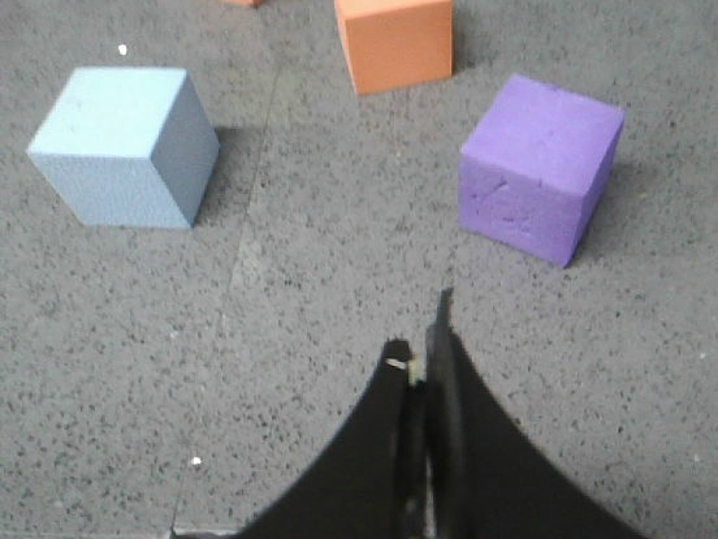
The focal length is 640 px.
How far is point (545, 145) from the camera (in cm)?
28.4
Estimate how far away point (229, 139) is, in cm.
37.9
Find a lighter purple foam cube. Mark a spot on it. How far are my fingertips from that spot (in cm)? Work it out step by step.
Where the fingertips would meet: at (428, 387), depth ~ 11.7 cm
Lighter purple foam cube: at (536, 162), depth ~ 27.8 cm
Forward = object depth - fingertip depth = 27.8 - 11.7 = 16.1 cm
Right of the fingertips ~ 5.1 cm
Down from the fingertips ~ -5.3 cm
Straight-line distance = sqrt(forward**2 + right**2 + down**2) = sqrt(16.1**2 + 5.1**2 + (-5.3)**2) = 17.7 cm
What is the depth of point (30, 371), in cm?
29.6
